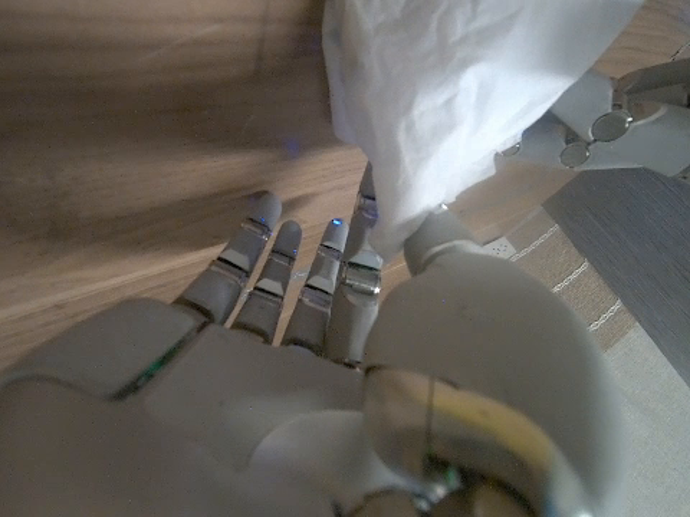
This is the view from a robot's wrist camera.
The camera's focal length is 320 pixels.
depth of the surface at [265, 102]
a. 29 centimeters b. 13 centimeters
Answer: b. 13 centimeters
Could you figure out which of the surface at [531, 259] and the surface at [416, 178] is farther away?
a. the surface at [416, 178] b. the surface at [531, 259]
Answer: b. the surface at [531, 259]
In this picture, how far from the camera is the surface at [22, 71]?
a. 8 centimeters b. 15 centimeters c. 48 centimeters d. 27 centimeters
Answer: a. 8 centimeters
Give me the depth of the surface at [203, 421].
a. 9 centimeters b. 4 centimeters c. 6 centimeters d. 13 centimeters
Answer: c. 6 centimeters
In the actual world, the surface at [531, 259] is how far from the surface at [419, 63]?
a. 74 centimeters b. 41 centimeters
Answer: a. 74 centimeters
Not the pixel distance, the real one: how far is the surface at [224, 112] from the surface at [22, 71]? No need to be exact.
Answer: 6 centimeters
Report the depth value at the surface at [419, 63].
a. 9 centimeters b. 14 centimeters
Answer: a. 9 centimeters
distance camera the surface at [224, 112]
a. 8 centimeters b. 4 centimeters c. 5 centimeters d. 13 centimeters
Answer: d. 13 centimeters
